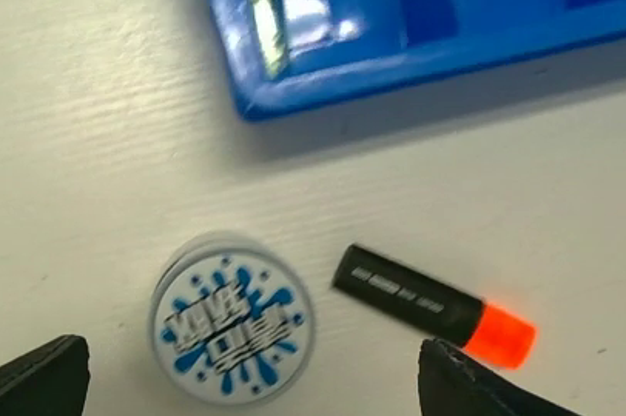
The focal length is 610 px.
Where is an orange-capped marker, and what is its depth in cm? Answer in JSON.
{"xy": [497, 338], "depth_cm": 30.0}
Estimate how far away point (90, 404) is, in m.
0.295
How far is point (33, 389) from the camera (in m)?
0.118
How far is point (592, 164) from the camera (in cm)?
30.9
